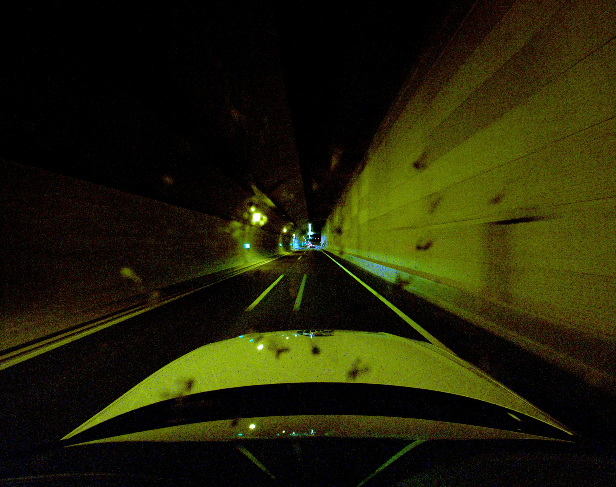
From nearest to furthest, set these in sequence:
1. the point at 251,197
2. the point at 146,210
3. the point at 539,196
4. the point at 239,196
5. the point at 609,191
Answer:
the point at 609,191 → the point at 539,196 → the point at 146,210 → the point at 239,196 → the point at 251,197

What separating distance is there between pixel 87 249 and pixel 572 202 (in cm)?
968

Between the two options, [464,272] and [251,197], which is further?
[251,197]

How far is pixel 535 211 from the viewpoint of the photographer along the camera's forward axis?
3.98 meters

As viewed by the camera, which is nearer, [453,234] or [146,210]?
[453,234]

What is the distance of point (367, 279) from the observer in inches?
378

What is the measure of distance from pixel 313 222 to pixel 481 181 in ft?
209

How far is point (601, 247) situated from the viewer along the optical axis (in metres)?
3.05

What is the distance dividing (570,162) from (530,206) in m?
0.84

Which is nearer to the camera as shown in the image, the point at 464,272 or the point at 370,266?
the point at 464,272

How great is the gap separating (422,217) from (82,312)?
32.0 ft

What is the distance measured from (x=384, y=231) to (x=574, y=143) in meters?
9.06

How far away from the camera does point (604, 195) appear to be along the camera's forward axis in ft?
9.88

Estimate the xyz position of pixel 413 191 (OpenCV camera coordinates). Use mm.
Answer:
(3891, -1913, 8832)

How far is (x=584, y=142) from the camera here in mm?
3247

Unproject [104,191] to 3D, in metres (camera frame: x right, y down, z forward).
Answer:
(-5.38, -1.30, 5.97)

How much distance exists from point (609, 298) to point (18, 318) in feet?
30.3

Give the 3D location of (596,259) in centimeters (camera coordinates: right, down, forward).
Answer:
(382, 23, 309)

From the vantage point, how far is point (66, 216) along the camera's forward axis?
205 inches

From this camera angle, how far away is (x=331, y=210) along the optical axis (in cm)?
4546

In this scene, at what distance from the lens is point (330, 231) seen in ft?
164

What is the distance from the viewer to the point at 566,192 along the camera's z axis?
3477 mm

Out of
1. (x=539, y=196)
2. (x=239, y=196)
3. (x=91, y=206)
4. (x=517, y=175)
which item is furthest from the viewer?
(x=239, y=196)
